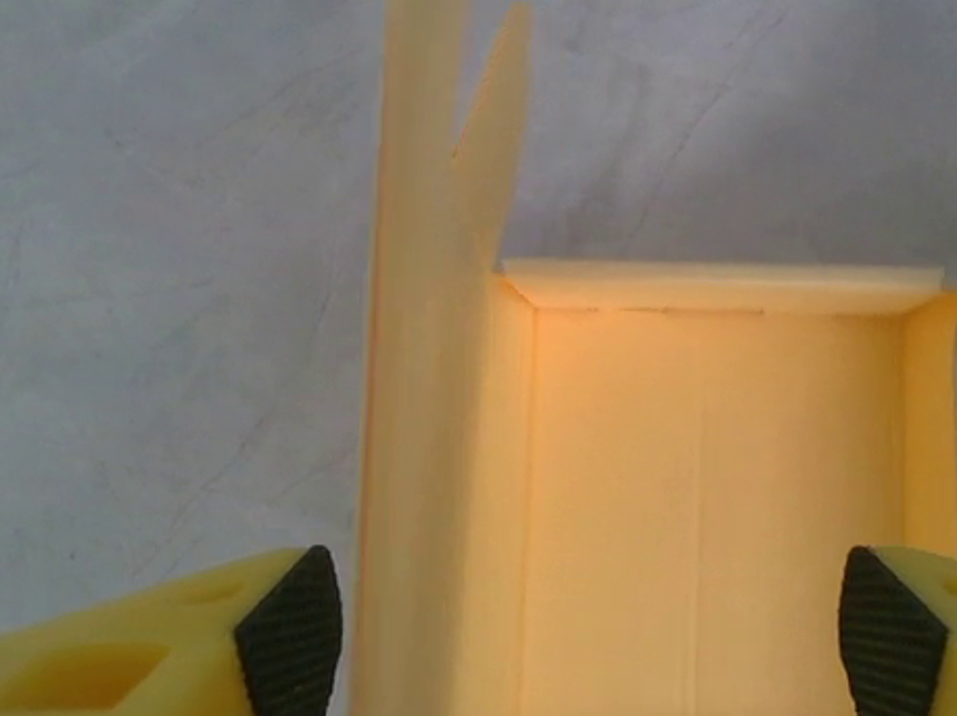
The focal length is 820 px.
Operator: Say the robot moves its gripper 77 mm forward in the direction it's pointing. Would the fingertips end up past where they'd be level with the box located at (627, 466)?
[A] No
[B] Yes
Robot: A
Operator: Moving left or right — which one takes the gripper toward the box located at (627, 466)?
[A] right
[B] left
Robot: A
